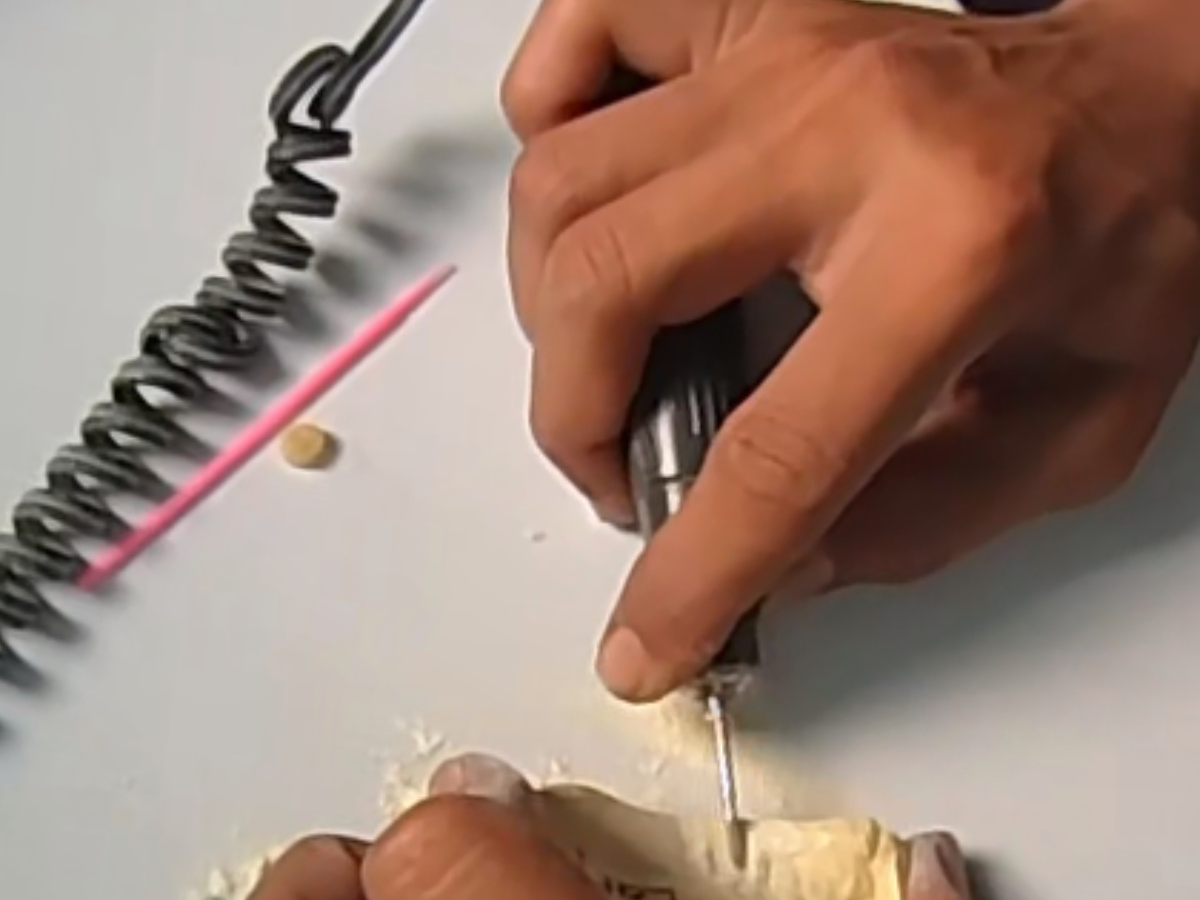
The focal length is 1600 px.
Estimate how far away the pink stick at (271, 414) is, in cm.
31.1
